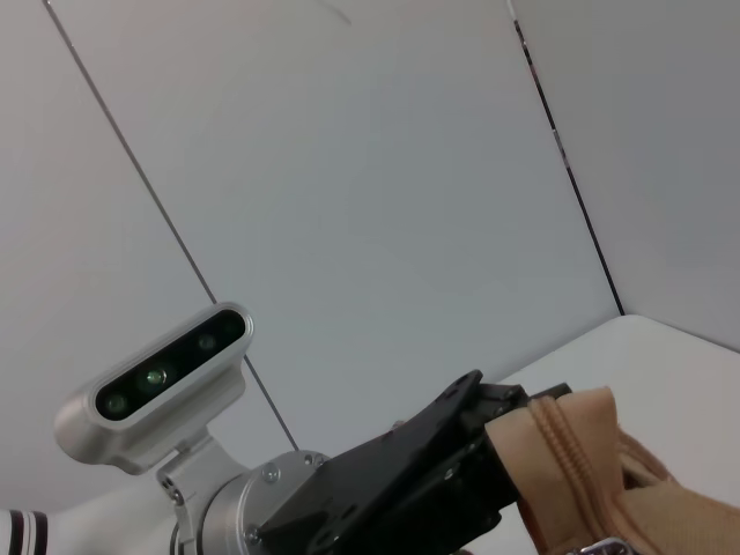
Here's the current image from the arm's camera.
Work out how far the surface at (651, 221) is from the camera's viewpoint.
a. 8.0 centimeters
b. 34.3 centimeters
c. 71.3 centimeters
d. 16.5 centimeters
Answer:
c
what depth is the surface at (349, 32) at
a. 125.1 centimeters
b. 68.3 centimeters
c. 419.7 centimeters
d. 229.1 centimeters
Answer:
b
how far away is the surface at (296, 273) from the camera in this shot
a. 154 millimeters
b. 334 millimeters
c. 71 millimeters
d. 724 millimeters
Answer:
d
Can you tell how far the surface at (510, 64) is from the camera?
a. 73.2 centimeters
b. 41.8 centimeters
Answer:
a
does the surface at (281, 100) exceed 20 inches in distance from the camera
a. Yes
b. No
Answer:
a
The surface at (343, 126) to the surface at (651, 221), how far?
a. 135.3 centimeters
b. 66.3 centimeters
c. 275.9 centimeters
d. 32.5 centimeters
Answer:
d
